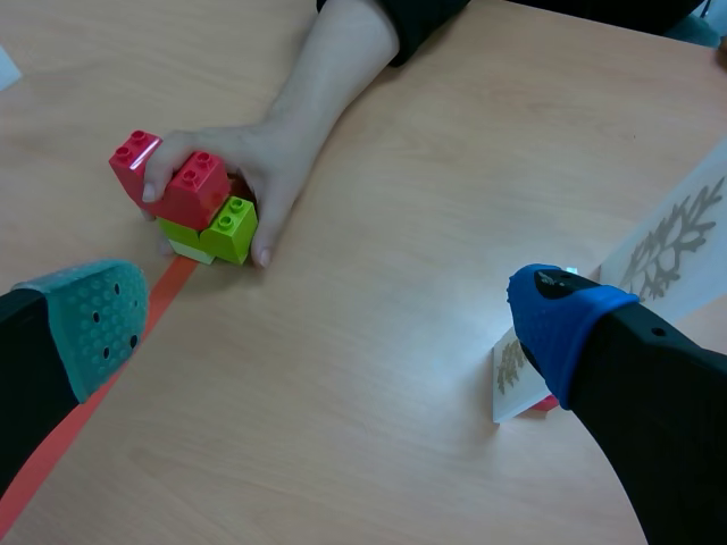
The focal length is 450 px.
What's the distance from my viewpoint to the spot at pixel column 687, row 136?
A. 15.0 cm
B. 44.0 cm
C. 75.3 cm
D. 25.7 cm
B. 44.0 cm
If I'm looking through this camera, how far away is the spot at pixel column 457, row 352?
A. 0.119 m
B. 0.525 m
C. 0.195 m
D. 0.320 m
D. 0.320 m
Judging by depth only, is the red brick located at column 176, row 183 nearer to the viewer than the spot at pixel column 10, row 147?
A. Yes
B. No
A. Yes
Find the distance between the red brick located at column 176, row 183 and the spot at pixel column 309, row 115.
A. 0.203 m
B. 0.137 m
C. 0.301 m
B. 0.137 m
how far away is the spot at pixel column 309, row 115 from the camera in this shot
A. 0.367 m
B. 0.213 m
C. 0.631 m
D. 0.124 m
A. 0.367 m
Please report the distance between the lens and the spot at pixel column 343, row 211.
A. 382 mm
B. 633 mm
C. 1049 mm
A. 382 mm
